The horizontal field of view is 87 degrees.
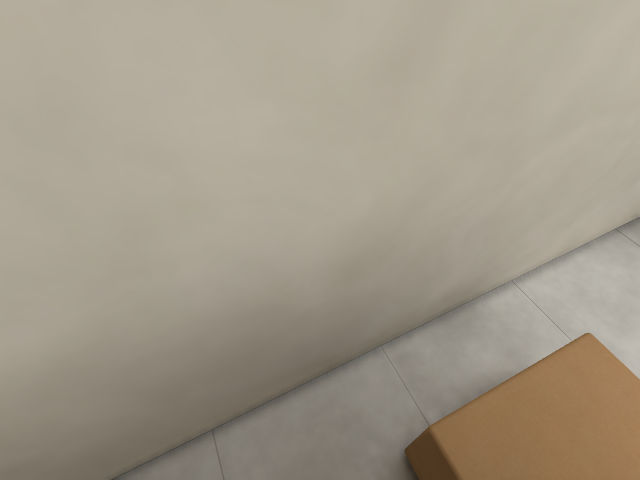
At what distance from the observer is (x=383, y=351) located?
45.78 inches

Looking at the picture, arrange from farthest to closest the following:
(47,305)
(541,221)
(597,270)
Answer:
(597,270)
(541,221)
(47,305)

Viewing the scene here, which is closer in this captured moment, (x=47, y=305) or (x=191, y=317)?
(x=47, y=305)

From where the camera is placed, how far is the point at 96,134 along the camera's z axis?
0.31 meters

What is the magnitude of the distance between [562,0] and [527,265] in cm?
104.2

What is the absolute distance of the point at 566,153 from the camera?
0.76 metres

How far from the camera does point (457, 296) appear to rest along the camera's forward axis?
3.832ft

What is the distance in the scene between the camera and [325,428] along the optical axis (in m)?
1.02

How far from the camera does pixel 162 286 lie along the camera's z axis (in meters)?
0.49

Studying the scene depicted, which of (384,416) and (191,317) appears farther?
(384,416)

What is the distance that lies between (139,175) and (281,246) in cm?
24.4

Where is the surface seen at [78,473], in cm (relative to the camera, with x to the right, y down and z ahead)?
(-59.4, 57.4, 82.8)

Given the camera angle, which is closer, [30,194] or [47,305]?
[30,194]

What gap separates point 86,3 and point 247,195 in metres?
0.24

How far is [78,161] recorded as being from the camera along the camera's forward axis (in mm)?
324

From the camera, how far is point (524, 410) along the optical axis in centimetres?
73.7

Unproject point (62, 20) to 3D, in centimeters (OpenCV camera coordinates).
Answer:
(-19.1, -16.3, 25.0)

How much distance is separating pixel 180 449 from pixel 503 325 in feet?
3.73

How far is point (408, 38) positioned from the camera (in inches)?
15.19

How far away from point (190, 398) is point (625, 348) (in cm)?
139.1

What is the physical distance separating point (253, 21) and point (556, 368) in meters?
0.93

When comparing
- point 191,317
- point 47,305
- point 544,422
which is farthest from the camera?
point 544,422

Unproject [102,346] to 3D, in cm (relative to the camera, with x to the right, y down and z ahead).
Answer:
(-34.3, 16.8, 53.1)
